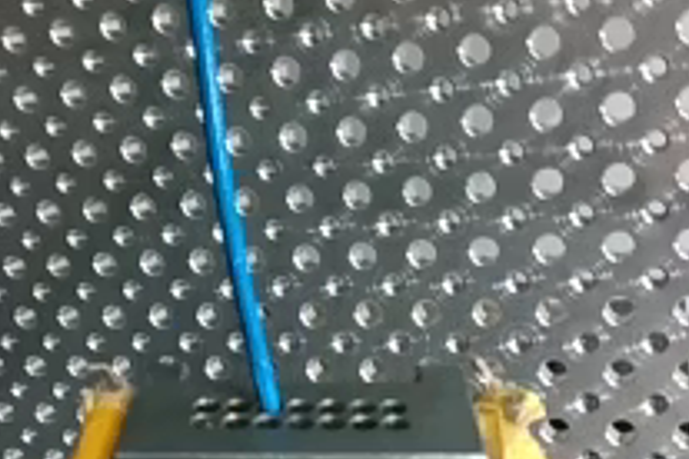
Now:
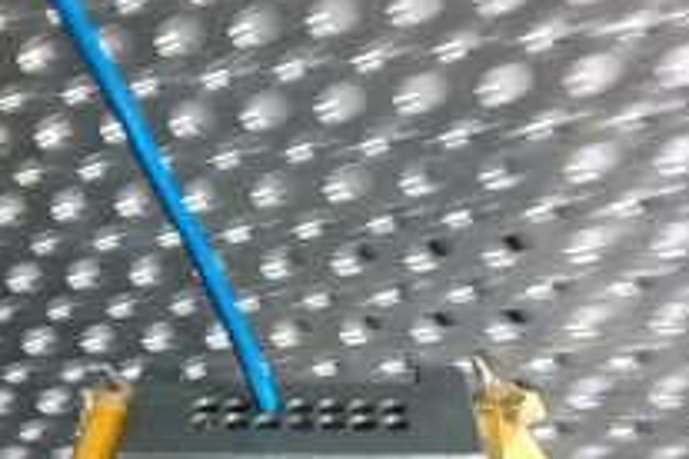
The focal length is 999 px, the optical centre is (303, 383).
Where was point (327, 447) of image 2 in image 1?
moved
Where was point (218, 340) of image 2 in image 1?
out of view
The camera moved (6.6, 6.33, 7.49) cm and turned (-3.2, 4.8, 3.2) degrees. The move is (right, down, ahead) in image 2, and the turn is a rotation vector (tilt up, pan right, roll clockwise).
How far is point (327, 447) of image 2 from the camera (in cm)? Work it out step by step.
In image 1: it moved, so can't triangulate
Depth by eye ≈ 11.4 cm
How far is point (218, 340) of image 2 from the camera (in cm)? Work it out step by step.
In image 1: out of view, so can't triangulate
Depth by eye ≈ 28.6 cm
